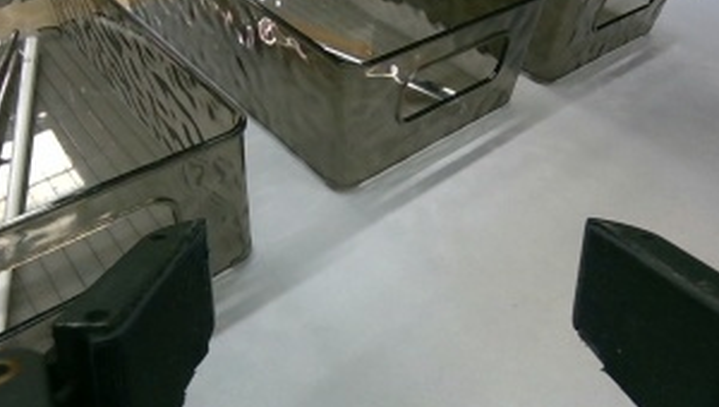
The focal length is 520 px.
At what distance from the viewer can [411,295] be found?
233 mm

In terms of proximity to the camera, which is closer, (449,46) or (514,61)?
(449,46)

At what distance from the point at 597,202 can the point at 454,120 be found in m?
0.092

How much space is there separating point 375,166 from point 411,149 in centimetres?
2.6

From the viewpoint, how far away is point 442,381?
0.674ft

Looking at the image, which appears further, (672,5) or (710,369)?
(672,5)

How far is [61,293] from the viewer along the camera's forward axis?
0.712ft

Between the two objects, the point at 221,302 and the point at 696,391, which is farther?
the point at 221,302

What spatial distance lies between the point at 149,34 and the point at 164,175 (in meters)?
0.087

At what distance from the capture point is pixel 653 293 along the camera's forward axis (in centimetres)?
7.9

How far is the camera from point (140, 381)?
0.068 m

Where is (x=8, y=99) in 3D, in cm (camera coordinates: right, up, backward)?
(-20.7, 6.1, -30.4)

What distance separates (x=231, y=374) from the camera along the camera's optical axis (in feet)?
0.657

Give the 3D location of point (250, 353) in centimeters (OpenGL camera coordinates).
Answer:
(-4.4, -6.0, -20.7)

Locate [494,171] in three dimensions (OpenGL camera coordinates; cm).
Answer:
(7.7, 1.8, -29.7)

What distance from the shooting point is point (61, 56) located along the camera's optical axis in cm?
33.8

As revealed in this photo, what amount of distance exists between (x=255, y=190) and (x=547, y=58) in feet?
0.720

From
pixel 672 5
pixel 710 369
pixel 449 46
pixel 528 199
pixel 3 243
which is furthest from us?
pixel 672 5

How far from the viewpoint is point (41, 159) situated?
0.893 feet

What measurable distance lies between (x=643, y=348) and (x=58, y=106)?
0.323 meters

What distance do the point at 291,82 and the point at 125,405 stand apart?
0.695 feet

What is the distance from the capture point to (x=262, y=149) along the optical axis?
295 mm

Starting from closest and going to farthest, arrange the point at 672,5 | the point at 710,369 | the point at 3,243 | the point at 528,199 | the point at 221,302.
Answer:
the point at 710,369 → the point at 3,243 → the point at 221,302 → the point at 528,199 → the point at 672,5
